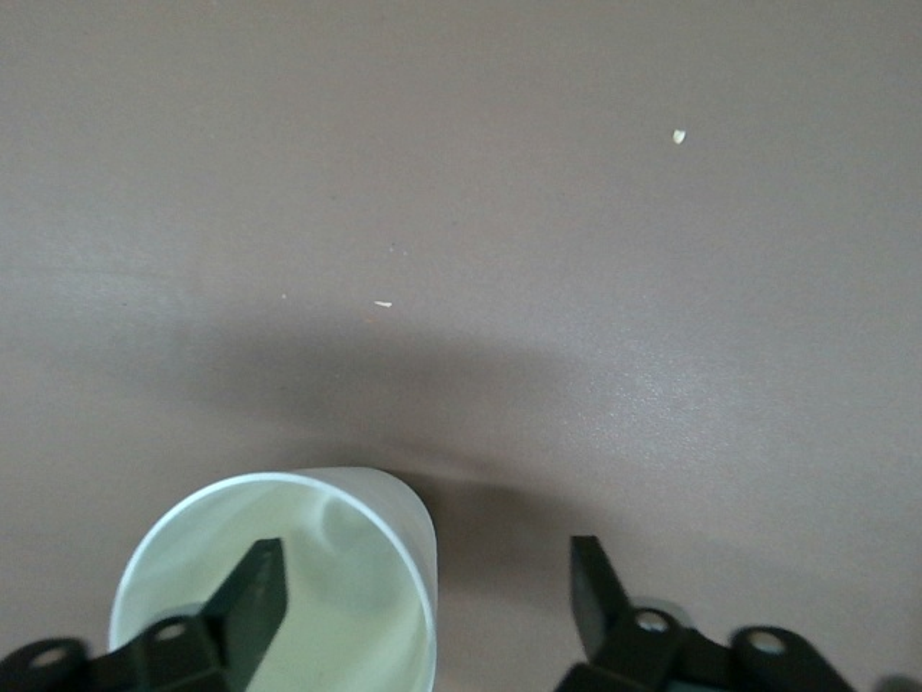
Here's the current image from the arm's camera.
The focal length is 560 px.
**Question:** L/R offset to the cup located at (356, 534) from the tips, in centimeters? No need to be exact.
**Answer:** Maybe 3 centimeters left.

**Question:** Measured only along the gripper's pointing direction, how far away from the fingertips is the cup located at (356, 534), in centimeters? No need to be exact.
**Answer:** About 4 centimeters along the axis.

